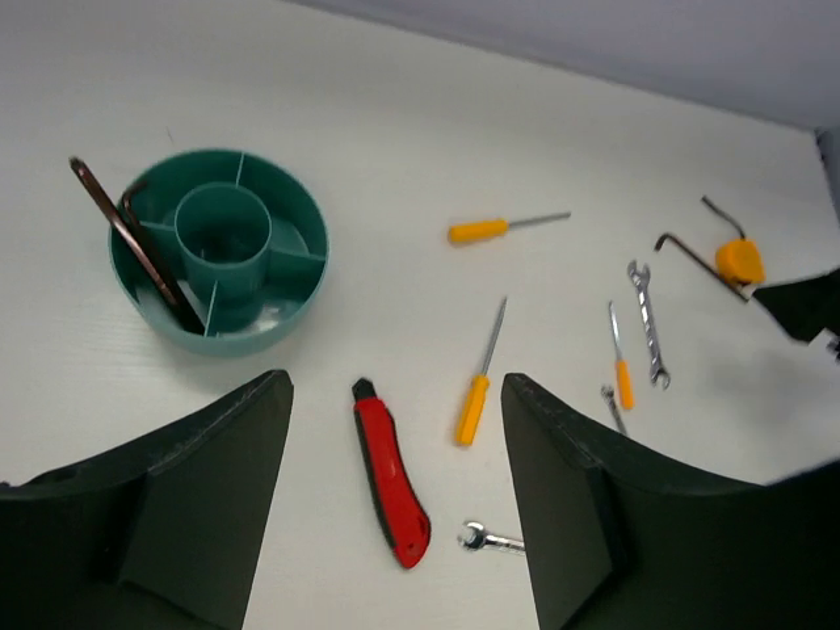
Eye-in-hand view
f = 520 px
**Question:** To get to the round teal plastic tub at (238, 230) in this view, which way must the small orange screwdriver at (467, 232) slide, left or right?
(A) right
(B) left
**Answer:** B

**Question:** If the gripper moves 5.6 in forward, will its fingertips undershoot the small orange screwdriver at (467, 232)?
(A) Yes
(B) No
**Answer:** A

